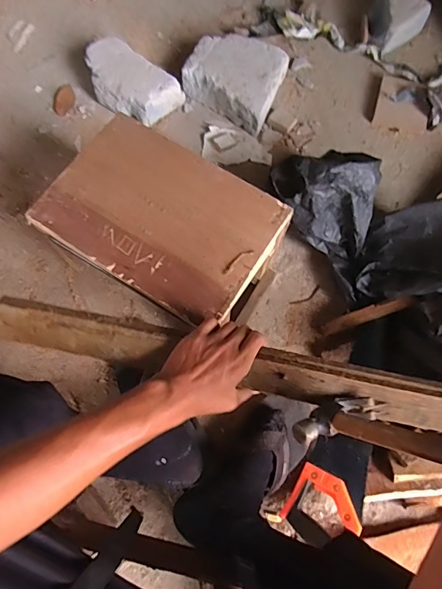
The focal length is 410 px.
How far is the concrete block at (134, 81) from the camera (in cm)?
89.3
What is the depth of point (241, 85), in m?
0.871
